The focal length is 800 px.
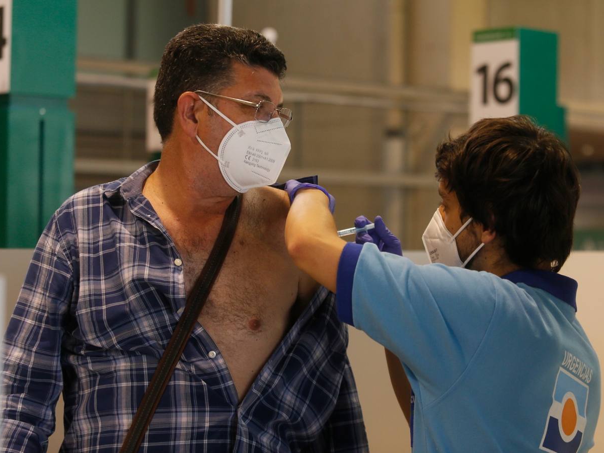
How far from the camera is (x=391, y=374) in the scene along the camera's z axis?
5.37ft

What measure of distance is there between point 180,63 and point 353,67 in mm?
5579

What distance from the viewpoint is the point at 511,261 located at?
4.47 feet

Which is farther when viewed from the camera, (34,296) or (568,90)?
(568,90)

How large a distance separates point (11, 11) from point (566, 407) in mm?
1618

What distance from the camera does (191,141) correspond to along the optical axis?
5.62ft

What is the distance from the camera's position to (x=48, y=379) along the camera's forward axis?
5.07 ft

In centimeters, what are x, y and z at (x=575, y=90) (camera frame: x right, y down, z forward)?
(258, -129, 762)

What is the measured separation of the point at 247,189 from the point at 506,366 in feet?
2.24

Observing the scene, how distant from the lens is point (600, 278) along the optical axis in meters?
2.30

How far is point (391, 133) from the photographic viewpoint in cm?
685

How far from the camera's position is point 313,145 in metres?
7.24

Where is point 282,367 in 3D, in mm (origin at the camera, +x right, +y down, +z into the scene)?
(-40, 285, 1628)

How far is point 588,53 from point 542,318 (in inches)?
276

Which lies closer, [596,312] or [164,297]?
[164,297]

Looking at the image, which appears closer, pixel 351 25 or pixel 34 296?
pixel 34 296

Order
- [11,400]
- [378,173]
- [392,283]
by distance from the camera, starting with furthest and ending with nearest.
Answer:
[378,173] → [11,400] → [392,283]

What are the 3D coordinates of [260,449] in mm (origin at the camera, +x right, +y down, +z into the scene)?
(-80, 435, 1569)

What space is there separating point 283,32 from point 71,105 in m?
2.11

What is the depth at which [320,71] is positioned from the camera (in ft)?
24.2

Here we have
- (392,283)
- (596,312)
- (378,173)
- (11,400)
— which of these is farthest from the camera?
(378,173)

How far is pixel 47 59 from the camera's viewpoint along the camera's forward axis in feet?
6.89

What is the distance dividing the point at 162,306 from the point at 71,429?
309 millimetres
